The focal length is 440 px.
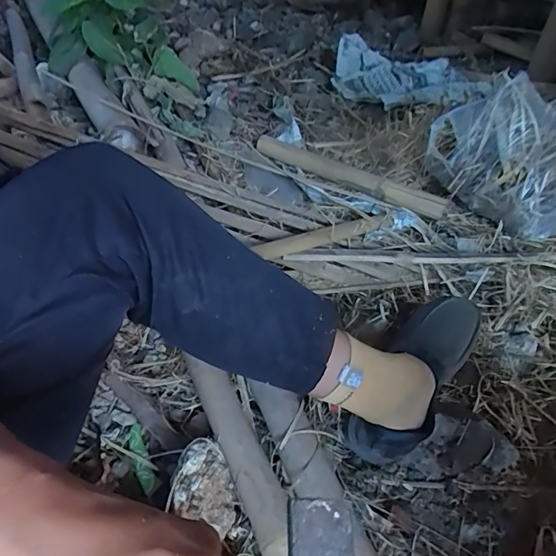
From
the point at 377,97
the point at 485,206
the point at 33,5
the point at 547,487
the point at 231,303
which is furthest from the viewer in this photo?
the point at 33,5

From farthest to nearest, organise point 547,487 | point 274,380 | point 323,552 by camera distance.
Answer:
point 547,487, point 274,380, point 323,552

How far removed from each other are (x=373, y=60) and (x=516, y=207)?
70.2 centimetres

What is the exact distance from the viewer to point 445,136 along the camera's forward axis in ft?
2.823

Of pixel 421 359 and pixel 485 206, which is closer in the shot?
pixel 421 359

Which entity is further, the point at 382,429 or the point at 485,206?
the point at 485,206

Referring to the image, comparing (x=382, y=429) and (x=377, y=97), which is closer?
(x=382, y=429)

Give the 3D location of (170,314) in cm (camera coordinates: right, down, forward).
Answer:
(-10.0, 3.4, 41.6)

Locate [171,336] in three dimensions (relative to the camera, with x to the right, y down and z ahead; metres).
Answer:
(-0.106, 0.058, 0.440)

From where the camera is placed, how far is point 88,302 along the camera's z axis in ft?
1.101

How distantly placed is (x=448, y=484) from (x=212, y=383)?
0.330 m

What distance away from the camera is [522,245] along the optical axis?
2.629 ft

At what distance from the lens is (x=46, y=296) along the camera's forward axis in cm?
31.5

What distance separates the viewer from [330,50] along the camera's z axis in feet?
4.775

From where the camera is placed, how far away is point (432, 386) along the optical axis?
0.535 metres

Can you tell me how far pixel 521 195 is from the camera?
766mm

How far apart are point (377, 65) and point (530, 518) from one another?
116.3cm

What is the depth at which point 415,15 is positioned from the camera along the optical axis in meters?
1.799

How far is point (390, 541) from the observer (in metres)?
0.494

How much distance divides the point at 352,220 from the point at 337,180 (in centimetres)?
15.0

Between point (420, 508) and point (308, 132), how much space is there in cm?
88.2

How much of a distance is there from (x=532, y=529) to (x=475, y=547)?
0.235ft

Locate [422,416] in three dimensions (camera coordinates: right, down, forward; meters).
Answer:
(0.177, 0.169, 0.527)
